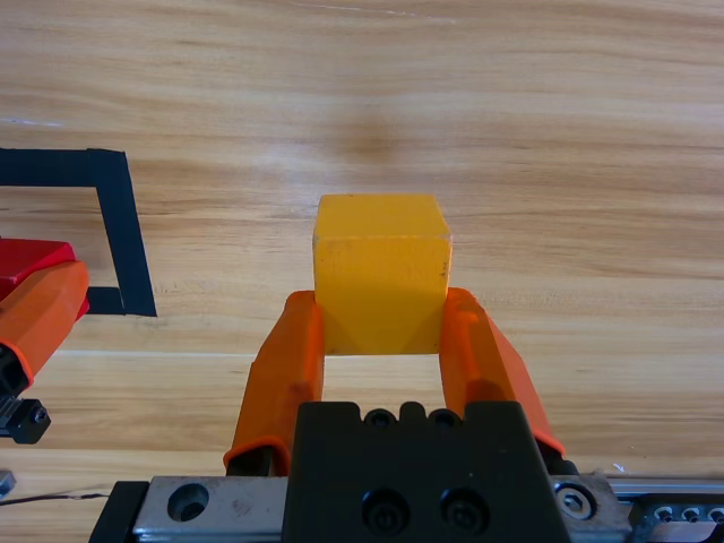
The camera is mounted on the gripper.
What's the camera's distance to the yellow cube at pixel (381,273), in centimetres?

12.6 centimetres

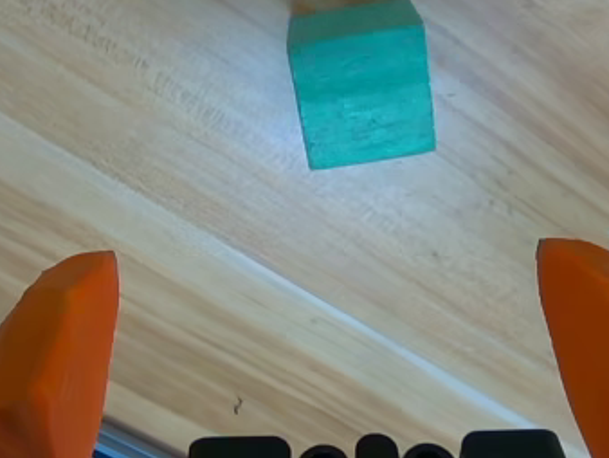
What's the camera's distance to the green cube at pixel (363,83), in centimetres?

21.1 centimetres

